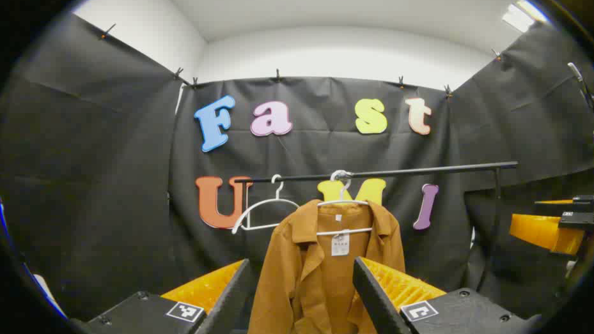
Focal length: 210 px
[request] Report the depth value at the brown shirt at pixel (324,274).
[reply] About 19.0 in.
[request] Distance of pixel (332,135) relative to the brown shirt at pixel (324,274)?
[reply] About 29.3 in.
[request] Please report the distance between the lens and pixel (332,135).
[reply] About 39.8 in.
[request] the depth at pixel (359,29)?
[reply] About 63.2 in.
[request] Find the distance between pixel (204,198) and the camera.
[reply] About 37.3 in.
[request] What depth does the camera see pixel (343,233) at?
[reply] About 20.1 in.
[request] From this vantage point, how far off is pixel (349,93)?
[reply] About 41.5 in.
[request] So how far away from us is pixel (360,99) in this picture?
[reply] About 41.0 in.
